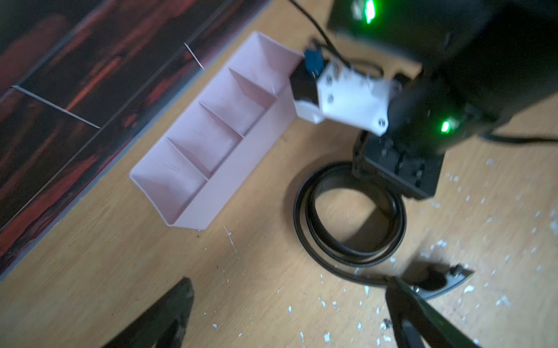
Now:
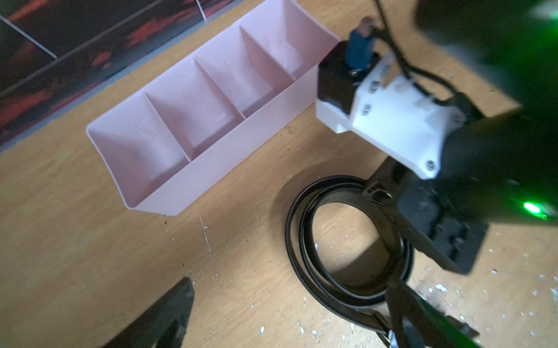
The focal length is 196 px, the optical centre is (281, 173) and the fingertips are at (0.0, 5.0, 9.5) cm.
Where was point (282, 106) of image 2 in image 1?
[273, 119]
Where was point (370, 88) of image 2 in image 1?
[327, 82]
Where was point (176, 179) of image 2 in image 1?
[200, 196]
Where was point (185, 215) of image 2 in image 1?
[212, 227]
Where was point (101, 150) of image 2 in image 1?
[142, 187]
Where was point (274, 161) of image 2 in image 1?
[277, 168]
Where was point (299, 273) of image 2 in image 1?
[310, 253]
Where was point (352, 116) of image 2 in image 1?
[320, 105]
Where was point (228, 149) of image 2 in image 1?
[235, 165]
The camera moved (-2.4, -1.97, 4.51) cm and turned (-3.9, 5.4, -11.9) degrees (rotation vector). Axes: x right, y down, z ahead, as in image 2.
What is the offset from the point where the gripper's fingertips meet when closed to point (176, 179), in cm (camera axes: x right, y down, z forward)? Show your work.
Match in image 1: (200, 196)
Lens distortion: small, but non-square pixels can throw off triangulation
Depth ≈ 20.3 cm
Right of the camera = (x - centre x) · depth / focal length = (176 - 281) · 20.3 / 196 = -10.9 cm
Down from the camera = (y - centre y) · depth / focal length = (179 - 173) · 20.3 / 196 = 0.6 cm
Offset = (right, down, depth) - fingertips = (-10.9, 0.6, 20.3) - (0.0, 5.0, 9.5) = (-10.9, -4.4, 10.8) cm
If I closed now, would that point be between the fingertips? no
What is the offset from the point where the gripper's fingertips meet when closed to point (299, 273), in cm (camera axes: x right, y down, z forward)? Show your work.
Match in image 1: (310, 253)
Lens distortion: small
With the camera's turn undone = (310, 253) rotated by (3.9, -5.4, 11.9) degrees = (276, 240)
Parallax in y = 240 - 273 = -33 px
Pixels from centre = 240 - 173 = 67 px
Depth = (focal length · move down - pixels from centre · move ahead) / parallax = (196 · (-1.97) - 67 · 4.51) / (-33) = (-386.12 - 302.17) / (-33) = -688.29 / (-33) = 20.9 cm
Right of the camera ≈ 1.9 cm
Down from the camera ≈ 10.0 cm
Offset = (right, down, depth) - fingertips = (1.9, 10.0, 20.9) - (0.0, 5.0, 9.5) = (1.9, 5.0, 11.4) cm
If I closed now, would that point be between the fingertips? no
